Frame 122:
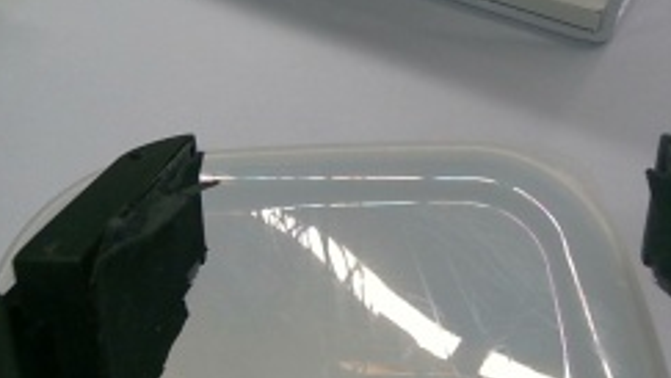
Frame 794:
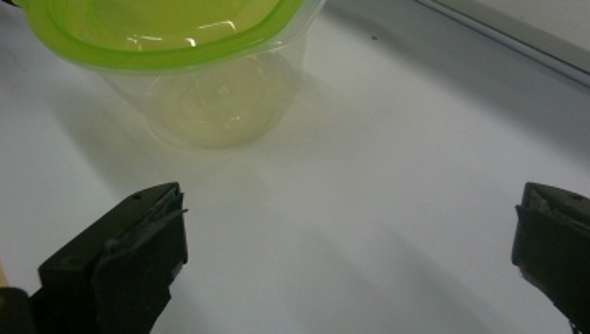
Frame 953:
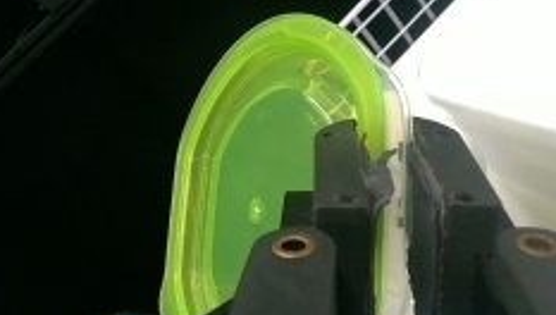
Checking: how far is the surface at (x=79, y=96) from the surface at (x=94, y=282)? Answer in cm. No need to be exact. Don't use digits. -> Forty-four centimetres.
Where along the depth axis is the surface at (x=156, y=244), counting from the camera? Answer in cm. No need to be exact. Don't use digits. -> One hundred twenty-five centimetres.
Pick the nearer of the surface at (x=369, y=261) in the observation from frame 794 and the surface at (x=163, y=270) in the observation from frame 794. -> The surface at (x=163, y=270) in the observation from frame 794.
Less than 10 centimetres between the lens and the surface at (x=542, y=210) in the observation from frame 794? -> Yes.
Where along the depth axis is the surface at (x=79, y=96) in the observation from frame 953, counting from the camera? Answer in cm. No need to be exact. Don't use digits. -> One hundred nine centimetres.
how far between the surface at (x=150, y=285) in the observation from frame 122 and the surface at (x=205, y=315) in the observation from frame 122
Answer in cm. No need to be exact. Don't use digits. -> Eleven centimetres.
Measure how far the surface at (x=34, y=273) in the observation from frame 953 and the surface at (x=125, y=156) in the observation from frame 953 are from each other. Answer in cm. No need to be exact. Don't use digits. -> Thirty-three centimetres.
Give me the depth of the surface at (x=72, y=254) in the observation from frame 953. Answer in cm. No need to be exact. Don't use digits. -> One hundred twenty-one centimetres.
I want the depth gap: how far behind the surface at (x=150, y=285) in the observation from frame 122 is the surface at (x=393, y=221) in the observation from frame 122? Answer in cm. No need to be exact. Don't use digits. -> Eleven centimetres.
